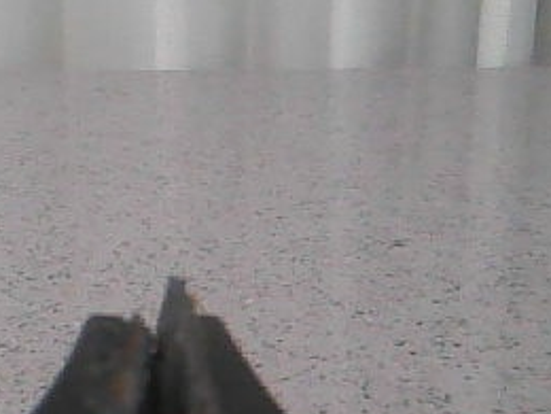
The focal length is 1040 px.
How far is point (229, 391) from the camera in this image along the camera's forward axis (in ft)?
0.327

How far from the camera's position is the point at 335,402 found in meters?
0.334

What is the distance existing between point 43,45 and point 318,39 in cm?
20.8

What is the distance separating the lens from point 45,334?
0.366 meters

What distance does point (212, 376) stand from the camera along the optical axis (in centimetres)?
10.2

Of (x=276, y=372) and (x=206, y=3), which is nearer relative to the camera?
(x=276, y=372)

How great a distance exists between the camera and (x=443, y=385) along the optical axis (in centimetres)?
34.6

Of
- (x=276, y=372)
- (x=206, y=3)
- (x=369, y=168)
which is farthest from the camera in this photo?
(x=206, y=3)

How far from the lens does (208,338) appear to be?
0.112 metres

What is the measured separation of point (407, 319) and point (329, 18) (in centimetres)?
42.6

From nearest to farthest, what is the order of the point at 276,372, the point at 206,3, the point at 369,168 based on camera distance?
the point at 276,372 → the point at 369,168 → the point at 206,3

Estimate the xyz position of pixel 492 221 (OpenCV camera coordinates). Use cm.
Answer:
(9.7, 0.6, 48.5)

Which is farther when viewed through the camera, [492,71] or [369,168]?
[492,71]

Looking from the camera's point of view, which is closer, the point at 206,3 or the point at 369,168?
the point at 369,168

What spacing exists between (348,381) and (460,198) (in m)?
0.187

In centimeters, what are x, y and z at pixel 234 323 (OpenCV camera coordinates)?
(-1.5, 4.2, 37.9)

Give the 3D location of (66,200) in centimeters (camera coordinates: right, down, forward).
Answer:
(-10.0, -0.3, 49.4)

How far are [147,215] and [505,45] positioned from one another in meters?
0.401

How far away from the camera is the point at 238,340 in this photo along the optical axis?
0.367 m

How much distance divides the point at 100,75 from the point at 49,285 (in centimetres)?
36.9

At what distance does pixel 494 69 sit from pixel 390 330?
44.5 cm

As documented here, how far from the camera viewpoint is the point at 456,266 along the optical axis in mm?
435

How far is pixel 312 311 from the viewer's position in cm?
39.3
